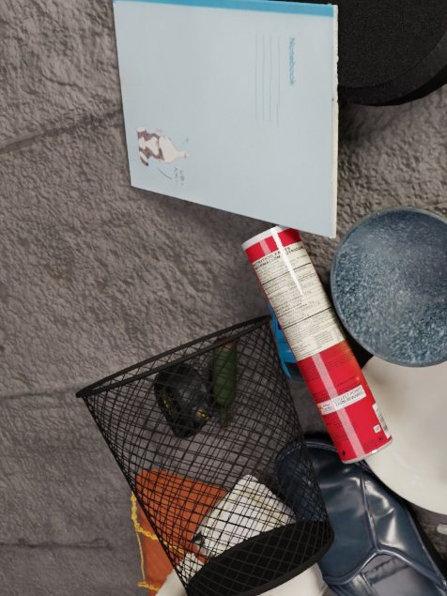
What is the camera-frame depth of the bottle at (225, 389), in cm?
88.7
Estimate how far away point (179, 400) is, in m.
0.874
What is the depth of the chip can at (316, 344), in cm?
76.8
